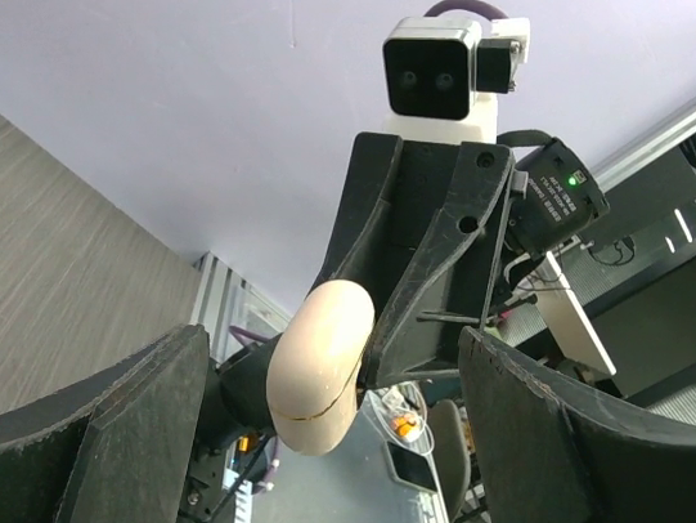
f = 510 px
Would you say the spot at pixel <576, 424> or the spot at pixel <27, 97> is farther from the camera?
the spot at pixel <27, 97>
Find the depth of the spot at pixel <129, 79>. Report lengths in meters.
approximately 0.625 m
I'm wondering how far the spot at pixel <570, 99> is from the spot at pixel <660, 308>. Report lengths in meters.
approximately 4.622 m
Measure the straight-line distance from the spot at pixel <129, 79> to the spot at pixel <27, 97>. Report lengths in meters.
approximately 0.127 m
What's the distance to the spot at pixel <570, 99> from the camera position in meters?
approximately 0.716 m
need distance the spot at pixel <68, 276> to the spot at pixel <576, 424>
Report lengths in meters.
approximately 0.559 m
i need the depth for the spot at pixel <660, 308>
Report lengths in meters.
approximately 4.541 m
